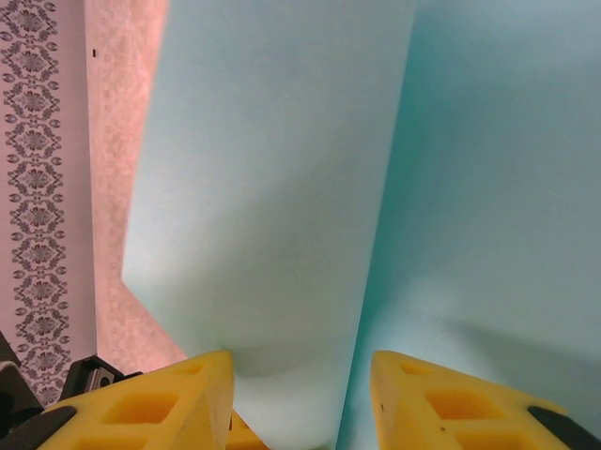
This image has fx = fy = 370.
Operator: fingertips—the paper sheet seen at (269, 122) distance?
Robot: About 61 millimetres.
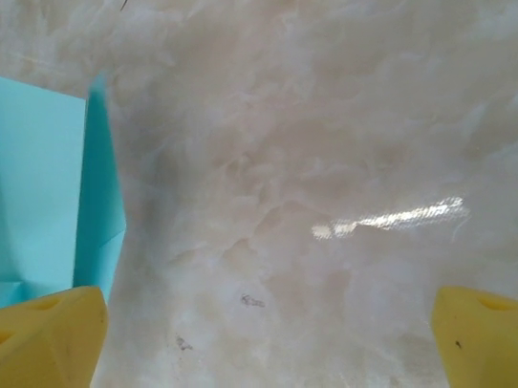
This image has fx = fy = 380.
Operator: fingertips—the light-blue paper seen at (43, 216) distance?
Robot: About 115 millimetres.
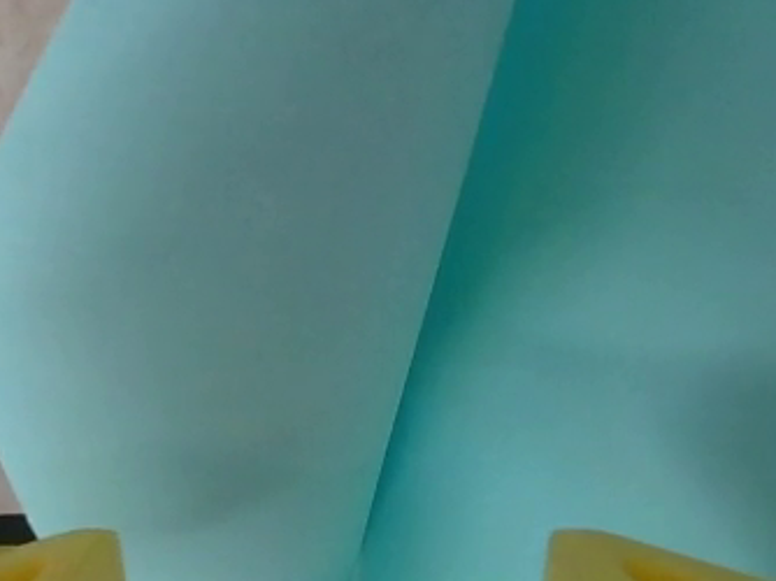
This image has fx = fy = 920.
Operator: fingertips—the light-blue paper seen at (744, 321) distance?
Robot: About 52 millimetres.
